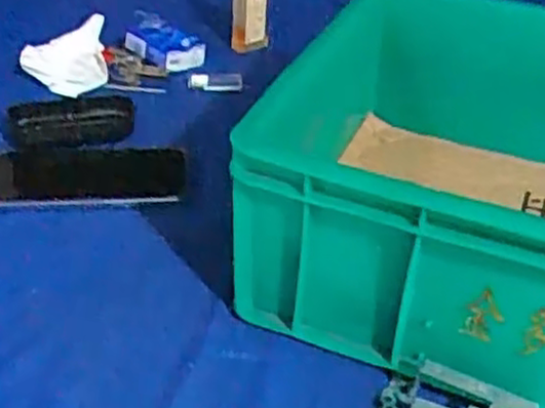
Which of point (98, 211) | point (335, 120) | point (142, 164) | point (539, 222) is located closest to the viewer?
point (539, 222)

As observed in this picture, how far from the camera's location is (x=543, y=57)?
636 millimetres

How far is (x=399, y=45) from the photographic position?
2.129 ft

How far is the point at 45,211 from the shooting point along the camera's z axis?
0.579 meters

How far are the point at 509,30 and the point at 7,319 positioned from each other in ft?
1.422

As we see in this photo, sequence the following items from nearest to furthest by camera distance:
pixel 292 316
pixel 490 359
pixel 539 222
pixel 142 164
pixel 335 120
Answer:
pixel 539 222
pixel 490 359
pixel 292 316
pixel 142 164
pixel 335 120

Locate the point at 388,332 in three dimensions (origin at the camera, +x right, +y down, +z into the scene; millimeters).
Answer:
(73, 81, 488)

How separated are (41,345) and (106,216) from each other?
11.8 cm

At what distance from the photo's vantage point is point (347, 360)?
1.634 feet

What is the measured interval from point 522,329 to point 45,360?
295mm

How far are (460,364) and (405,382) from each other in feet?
0.117

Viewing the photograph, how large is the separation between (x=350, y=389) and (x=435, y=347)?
0.059m

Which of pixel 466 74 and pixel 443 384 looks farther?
pixel 466 74

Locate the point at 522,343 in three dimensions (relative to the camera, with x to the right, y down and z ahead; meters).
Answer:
(0.144, 0.080, 0.446)

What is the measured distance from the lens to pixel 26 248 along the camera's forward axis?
0.558 m

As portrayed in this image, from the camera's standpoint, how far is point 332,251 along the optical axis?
463 mm

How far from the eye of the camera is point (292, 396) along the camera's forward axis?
48.5cm

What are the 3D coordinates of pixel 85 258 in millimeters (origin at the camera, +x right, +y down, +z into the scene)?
(-134, 39, 550)

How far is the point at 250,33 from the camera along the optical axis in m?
0.815

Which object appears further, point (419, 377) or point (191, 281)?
point (191, 281)

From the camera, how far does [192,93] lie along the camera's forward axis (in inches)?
29.44

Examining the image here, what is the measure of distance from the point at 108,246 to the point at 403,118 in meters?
0.332

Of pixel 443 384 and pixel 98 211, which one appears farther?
pixel 98 211
